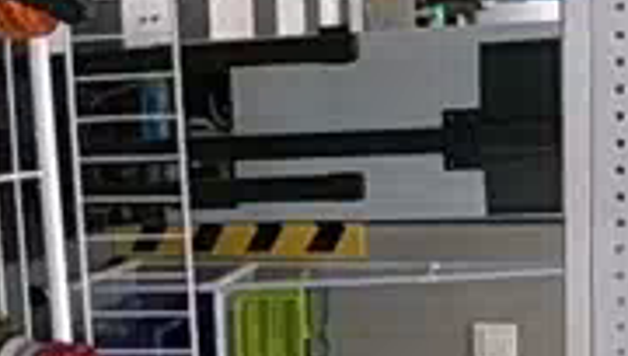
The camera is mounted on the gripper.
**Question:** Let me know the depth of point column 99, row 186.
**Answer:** 2.02 meters

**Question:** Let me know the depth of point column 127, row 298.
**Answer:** 2.11 meters

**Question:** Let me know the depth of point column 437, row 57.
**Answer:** 2.17 meters

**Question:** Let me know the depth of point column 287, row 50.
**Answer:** 1.71 meters

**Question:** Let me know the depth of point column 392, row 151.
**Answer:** 1.39 meters

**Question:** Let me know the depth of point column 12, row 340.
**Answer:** 0.32 meters

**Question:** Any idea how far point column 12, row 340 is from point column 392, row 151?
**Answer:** 1.11 meters

